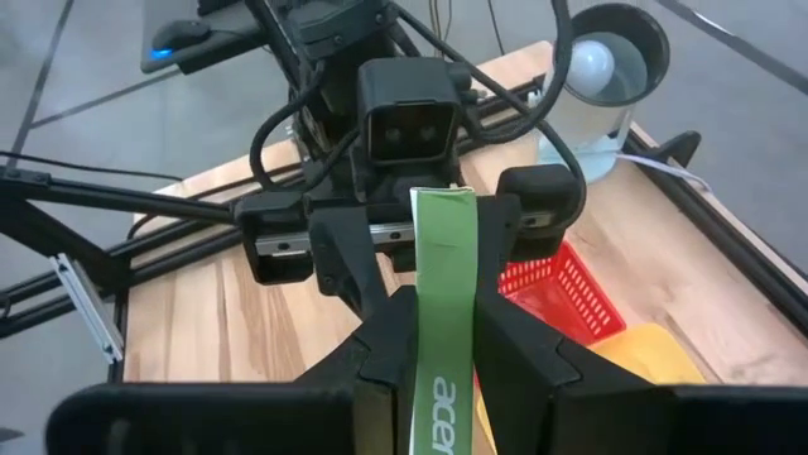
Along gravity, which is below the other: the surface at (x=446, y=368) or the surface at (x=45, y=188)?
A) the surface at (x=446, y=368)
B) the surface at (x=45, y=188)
B) the surface at (x=45, y=188)

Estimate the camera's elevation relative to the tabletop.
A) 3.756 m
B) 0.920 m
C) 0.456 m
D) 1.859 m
C) 0.456 m

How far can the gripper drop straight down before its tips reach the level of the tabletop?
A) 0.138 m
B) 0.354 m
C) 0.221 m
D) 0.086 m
B) 0.354 m

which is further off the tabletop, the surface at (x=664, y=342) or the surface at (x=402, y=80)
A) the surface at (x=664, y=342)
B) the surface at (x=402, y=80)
B) the surface at (x=402, y=80)

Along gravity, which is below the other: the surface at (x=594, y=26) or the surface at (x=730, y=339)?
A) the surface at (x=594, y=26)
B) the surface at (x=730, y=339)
B) the surface at (x=730, y=339)

